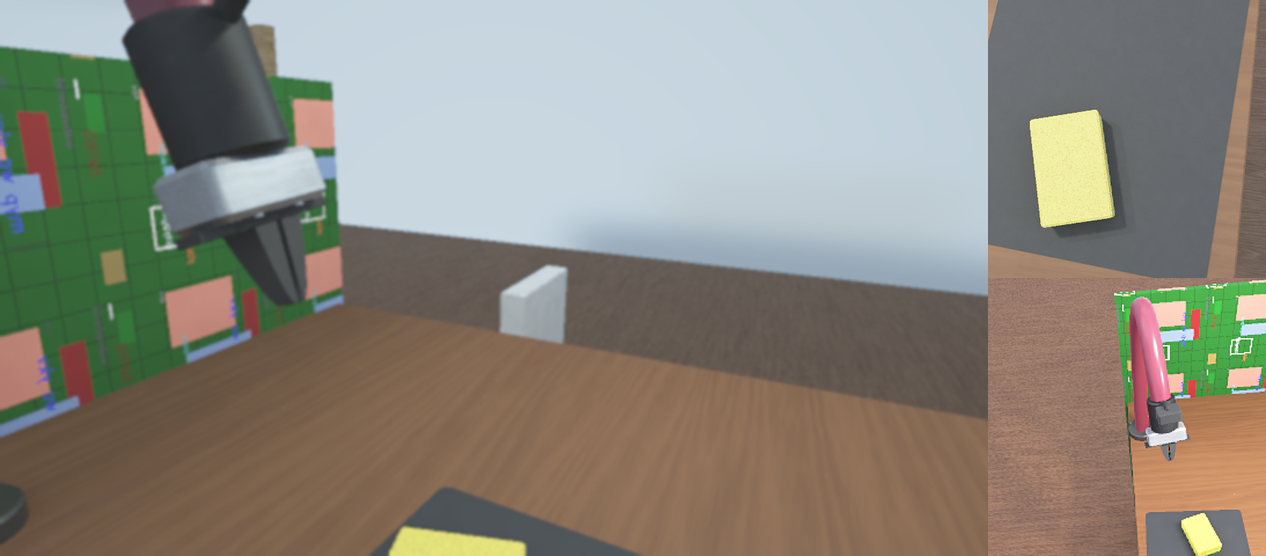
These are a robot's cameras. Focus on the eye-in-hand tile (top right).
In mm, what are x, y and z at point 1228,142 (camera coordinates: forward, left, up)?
(414, -100, -3)

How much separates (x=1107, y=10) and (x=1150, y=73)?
0.083 metres

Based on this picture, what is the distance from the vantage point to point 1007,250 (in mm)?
410

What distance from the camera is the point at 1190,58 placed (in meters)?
0.429

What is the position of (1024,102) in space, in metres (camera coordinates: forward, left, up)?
(0.432, 0.105, 0.037)

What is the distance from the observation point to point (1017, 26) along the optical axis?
0.446 m

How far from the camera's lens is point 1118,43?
0.436 m

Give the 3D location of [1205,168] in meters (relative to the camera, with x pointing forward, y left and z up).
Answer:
(0.410, -0.077, -0.029)

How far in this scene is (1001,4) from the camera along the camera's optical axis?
0.451m

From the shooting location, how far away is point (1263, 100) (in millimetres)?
1119

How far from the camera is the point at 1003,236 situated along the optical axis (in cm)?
41.1

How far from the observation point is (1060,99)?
1.412 ft

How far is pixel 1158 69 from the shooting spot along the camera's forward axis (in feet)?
1.408
